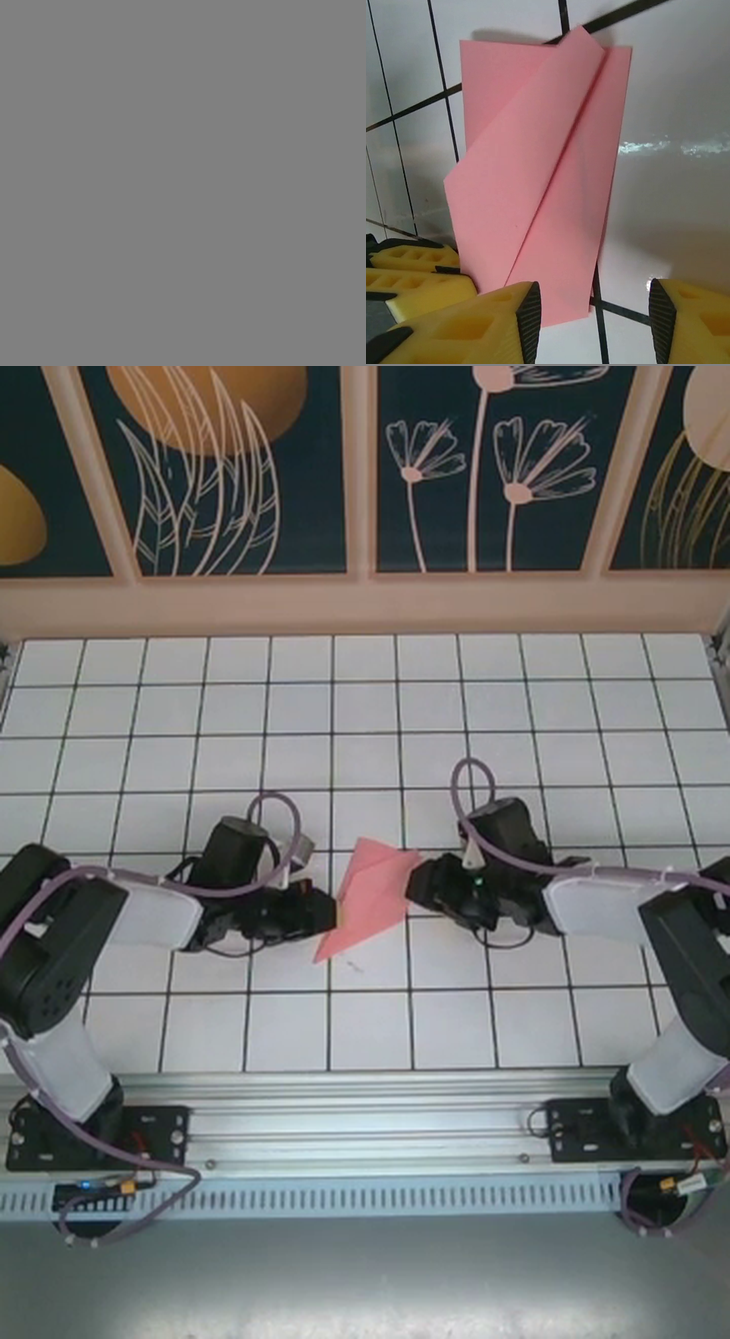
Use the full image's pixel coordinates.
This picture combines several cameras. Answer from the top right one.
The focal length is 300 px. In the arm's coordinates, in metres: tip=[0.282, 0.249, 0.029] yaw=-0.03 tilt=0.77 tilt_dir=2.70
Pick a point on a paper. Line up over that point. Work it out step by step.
Paper: pixel (544, 174)
Going straight down, the gripper lands at: (628, 275)
Error right in the picture ≈ -0.037 m
Error up in the picture ≈ 0.033 m
Picture right, in the arm's axes = (cos(yaw), sin(yaw)) = (cos(-0.03), sin(-0.03)) = (1.000, -0.030)
Picture up, in the arm's axes = (-sin(yaw), cos(yaw)) = (0.030, 1.000)
Move = error right × picture right + error up × picture up = -0.037 × (1.000, -0.030) + 0.033 × (0.030, 1.000) = (-0.036, 0.034) m
New position = tip + move = (0.282, 0.249) + (-0.036, 0.034) = (0.246, 0.283) m
Length of the move = √((-0.036)² + 0.034²) = 0.050 m
Lined up before the move (within 0.02 m)? 0.050 ≥ 0.02, so no
